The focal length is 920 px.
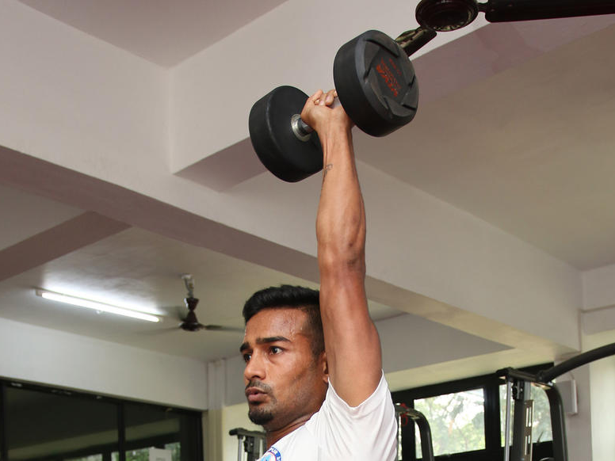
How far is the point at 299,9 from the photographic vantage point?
318cm

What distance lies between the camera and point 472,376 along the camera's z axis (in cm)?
713

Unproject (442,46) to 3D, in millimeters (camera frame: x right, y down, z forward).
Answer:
(389, -530, 2653)

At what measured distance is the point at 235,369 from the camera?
794 centimetres

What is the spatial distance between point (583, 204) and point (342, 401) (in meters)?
4.11

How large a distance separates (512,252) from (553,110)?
157 cm

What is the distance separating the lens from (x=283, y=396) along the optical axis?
57.4 inches

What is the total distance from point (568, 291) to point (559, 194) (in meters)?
1.18

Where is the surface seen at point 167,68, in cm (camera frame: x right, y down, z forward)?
(-55, -63, 363)

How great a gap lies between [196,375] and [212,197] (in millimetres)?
4734

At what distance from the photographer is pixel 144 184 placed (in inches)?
131

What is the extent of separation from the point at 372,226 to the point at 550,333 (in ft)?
5.88

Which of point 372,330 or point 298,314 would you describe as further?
point 298,314

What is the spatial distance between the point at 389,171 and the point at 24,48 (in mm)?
2117

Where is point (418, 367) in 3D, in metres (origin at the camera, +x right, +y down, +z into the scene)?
(0.82, 1.02, 6.84)

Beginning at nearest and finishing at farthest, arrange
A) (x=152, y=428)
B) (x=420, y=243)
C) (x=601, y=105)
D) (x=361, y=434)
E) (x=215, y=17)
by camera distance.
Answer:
(x=361, y=434)
(x=215, y=17)
(x=601, y=105)
(x=420, y=243)
(x=152, y=428)

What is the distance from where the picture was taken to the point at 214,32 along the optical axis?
3.44 m

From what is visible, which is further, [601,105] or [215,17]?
[601,105]

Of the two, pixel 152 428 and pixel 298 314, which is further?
pixel 152 428

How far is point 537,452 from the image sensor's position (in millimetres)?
6666

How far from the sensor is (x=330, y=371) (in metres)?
1.28

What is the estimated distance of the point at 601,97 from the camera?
156 inches

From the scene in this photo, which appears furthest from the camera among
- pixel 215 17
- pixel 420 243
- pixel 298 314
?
pixel 420 243
